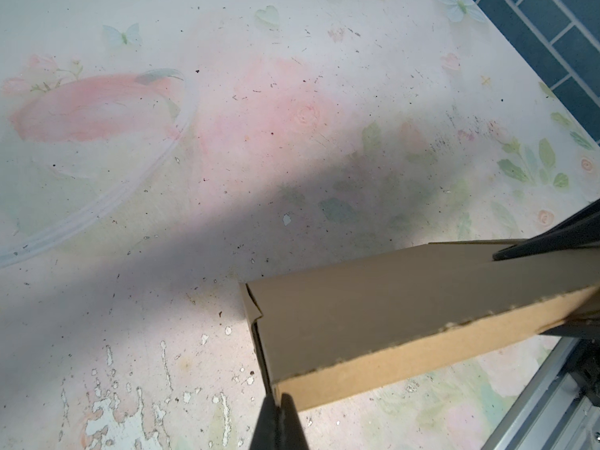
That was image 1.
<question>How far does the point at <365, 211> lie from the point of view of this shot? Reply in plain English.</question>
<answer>It's 34.5 cm away.</answer>
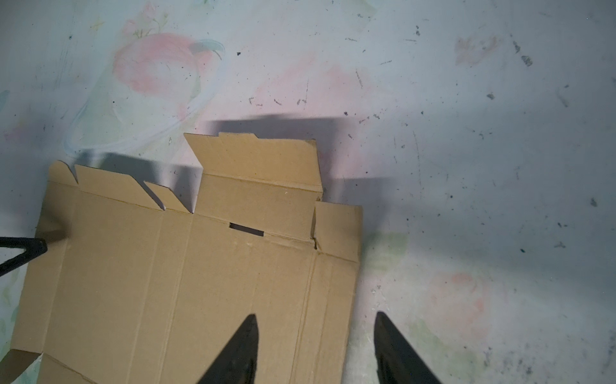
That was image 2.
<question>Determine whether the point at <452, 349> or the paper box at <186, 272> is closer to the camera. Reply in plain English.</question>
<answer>It's the point at <452, 349>.</answer>
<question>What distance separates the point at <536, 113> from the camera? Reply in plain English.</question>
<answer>Roughly 15.4 cm.</answer>
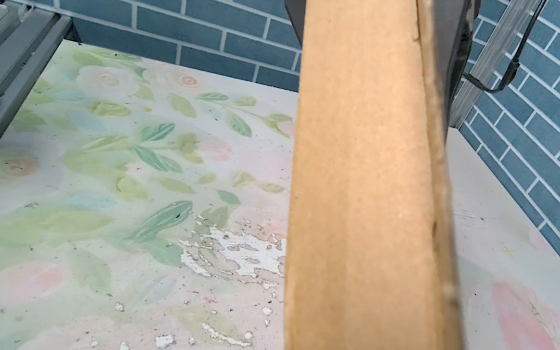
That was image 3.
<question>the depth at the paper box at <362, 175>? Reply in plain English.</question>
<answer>I'd say 8.5 cm.</answer>
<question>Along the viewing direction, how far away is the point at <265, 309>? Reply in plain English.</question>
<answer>The camera is 31.6 cm from the point at <265, 309>.</answer>
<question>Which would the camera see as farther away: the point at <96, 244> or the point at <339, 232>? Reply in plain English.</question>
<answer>The point at <96, 244>, I'd say.</answer>
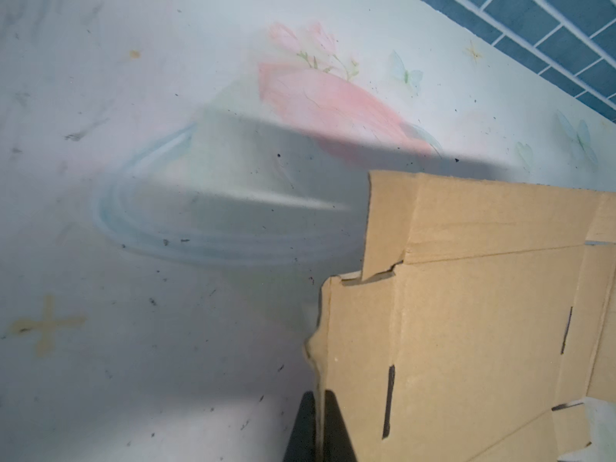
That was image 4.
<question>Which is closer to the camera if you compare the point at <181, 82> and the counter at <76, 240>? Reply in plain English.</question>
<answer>The counter at <76, 240> is nearer the lens.</answer>
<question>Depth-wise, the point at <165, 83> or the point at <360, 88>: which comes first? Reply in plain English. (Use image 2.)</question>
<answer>The point at <360, 88> is in front.</answer>
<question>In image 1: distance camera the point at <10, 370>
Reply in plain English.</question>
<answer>It's roughly 19.5 cm from the lens.</answer>
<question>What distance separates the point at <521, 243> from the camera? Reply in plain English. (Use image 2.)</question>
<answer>14.8 cm from the camera.</answer>
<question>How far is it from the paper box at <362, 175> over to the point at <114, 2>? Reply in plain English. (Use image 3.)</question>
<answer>Around 60.4 cm, point to point.</answer>
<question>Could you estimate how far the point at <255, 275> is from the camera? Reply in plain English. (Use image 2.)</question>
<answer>19.6 cm or so.</answer>
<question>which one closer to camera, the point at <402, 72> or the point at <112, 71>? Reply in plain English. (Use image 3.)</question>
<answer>The point at <402, 72> is nearer the lens.</answer>
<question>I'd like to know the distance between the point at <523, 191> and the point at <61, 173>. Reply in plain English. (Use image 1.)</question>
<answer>approx 59.6 cm</answer>
